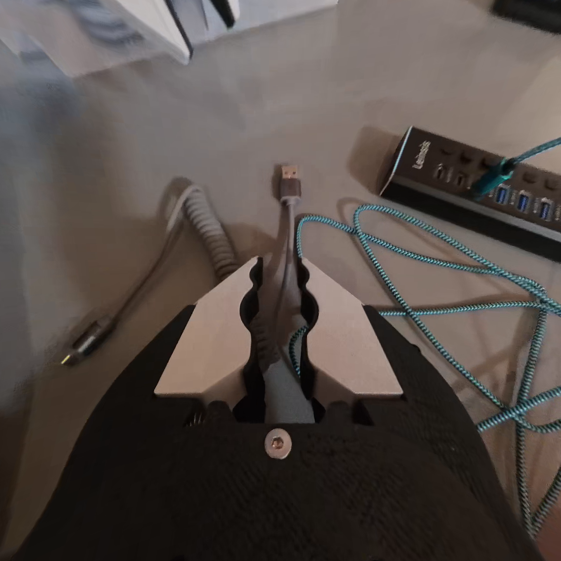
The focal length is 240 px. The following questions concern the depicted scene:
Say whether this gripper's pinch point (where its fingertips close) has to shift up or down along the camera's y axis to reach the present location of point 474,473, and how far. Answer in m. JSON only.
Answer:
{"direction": "down", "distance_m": 0.054}

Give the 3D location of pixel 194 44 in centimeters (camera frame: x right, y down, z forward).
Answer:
(-8.1, -22.2, 22.1)

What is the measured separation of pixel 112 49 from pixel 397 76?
9.86 inches

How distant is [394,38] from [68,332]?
1.201 ft

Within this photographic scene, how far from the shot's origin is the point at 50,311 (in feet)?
0.526

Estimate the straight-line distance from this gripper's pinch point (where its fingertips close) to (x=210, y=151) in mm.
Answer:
114

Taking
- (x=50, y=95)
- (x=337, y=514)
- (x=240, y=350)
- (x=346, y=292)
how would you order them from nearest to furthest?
(x=337, y=514) → (x=240, y=350) → (x=346, y=292) → (x=50, y=95)

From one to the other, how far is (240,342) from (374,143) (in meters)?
0.196

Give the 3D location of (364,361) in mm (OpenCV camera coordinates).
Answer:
(26, 25, 72)

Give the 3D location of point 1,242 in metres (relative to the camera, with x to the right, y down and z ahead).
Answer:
(-0.205, -0.028, 0.173)

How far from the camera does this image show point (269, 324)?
15.7 centimetres

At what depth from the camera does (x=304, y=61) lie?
0.215 metres

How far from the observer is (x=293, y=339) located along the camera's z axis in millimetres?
149

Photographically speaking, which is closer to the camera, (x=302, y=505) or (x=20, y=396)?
(x=302, y=505)

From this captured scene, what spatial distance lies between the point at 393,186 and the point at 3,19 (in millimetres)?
299

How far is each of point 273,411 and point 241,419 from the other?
20 millimetres

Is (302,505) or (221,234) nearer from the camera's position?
(302,505)

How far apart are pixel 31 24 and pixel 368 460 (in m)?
0.327

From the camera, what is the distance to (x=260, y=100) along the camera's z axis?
0.670ft

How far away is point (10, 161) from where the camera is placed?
19.0cm

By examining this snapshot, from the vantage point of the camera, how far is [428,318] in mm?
157

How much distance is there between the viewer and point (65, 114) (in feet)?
0.662

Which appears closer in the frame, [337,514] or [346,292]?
[337,514]

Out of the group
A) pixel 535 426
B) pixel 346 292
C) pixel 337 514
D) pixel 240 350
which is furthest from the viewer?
pixel 535 426

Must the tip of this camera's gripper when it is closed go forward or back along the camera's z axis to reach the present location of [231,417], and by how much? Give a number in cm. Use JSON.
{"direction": "back", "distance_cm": 9.5}

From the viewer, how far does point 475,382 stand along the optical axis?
0.138 meters

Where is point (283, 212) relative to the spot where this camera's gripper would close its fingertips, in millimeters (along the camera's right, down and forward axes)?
(3, -38, 24)
